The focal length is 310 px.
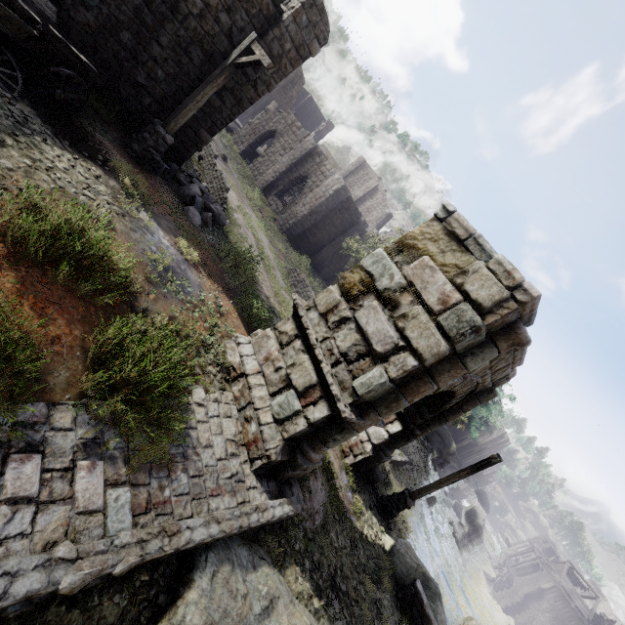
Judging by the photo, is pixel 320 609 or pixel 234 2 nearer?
pixel 320 609

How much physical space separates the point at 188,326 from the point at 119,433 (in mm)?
2808

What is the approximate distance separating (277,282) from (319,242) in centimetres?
1343

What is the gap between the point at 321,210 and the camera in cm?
2334

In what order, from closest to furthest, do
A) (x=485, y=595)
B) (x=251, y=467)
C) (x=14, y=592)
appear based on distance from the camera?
1. (x=14, y=592)
2. (x=251, y=467)
3. (x=485, y=595)

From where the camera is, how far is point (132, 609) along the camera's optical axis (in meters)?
3.80

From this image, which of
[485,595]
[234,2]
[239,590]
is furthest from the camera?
[485,595]

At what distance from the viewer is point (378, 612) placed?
25.6ft

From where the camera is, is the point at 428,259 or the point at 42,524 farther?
the point at 428,259

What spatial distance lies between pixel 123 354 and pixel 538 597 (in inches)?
2780

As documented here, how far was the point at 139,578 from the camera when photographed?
3.97 m

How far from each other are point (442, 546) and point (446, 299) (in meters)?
26.4

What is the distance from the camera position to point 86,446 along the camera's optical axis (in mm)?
3957

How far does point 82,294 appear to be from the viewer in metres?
4.91

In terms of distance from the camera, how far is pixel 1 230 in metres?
4.24

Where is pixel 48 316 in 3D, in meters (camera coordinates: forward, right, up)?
(4.28, -3.62, -0.06)

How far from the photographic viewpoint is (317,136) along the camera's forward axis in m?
54.2

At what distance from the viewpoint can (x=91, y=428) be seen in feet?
13.6

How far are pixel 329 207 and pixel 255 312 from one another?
16.2 m

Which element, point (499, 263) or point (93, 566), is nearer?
point (93, 566)

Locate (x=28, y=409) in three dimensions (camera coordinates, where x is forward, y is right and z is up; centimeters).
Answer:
(337, -306, -105)

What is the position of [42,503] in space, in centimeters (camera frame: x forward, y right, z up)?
(330, -285, -202)

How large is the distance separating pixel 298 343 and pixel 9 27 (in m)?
7.95
